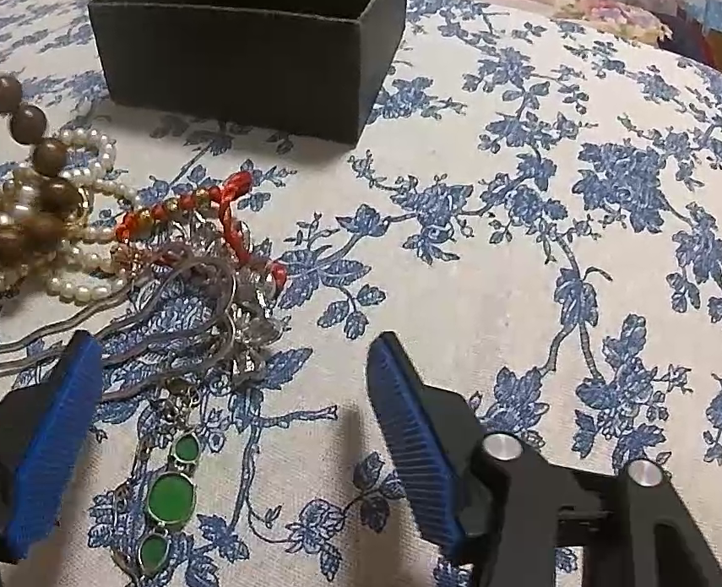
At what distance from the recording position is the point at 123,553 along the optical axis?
109mm

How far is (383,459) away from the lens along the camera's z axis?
0.133 meters

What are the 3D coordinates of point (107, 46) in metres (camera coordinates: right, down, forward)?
(-0.114, -0.114, 0.199)

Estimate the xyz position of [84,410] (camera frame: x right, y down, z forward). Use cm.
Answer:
(-5.4, 2.6, 9.4)

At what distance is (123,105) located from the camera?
0.228 m

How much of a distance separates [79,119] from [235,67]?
91 mm

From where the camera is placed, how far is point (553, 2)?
1089 millimetres

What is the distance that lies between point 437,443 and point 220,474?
2.55 inches

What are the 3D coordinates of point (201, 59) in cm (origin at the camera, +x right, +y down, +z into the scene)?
(-6.5, -9.9, 19.6)

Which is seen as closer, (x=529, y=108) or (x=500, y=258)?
(x=500, y=258)

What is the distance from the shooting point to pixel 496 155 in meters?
0.218

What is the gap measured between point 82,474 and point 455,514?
0.324ft

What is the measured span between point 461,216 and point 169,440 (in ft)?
0.418

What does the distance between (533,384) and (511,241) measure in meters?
0.058

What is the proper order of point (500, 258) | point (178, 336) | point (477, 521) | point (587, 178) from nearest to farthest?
point (477, 521) < point (178, 336) < point (500, 258) < point (587, 178)

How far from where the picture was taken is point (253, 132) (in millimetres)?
218

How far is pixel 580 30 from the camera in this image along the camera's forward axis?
320 mm

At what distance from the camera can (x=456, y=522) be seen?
7.4 centimetres

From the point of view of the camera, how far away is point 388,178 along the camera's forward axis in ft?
0.666

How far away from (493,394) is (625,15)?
1352 mm

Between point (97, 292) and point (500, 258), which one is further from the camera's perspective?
point (500, 258)

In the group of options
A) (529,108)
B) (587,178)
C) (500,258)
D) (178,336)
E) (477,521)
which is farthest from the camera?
(529,108)

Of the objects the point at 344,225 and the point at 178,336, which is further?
the point at 344,225
